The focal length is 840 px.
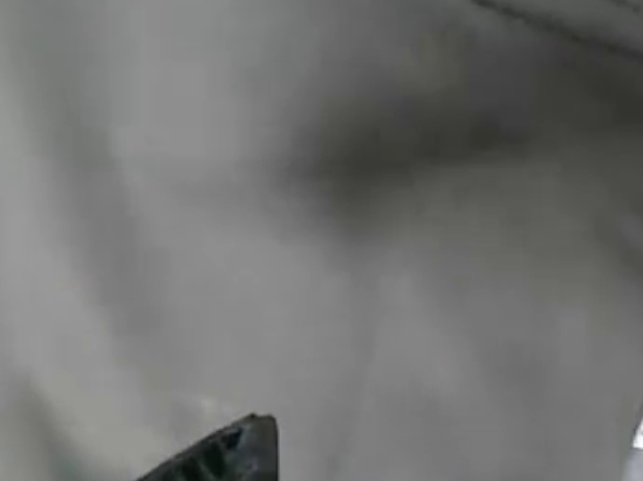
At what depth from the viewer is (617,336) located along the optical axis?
0.565 feet

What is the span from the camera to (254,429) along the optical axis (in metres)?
0.128

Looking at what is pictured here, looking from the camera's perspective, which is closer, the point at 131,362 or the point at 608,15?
the point at 608,15

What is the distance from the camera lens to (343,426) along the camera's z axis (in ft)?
0.598

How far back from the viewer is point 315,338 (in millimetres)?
181

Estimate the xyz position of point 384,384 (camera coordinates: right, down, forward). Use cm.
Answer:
(1.4, 3.1, 18.0)

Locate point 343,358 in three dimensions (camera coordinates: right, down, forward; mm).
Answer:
(5, 26, 180)

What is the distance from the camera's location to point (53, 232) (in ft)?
0.609

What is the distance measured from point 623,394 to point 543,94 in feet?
0.211

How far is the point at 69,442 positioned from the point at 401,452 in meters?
0.076

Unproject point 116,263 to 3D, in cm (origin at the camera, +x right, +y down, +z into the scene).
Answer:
(-4.5, 0.5, 18.5)

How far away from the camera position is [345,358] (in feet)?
0.592

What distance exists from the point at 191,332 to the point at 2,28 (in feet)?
0.245

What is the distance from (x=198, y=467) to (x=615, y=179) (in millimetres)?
103

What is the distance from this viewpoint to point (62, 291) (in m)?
0.187

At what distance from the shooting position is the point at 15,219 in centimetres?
18.6

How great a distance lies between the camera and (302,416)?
0.183m

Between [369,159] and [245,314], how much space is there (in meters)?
0.043
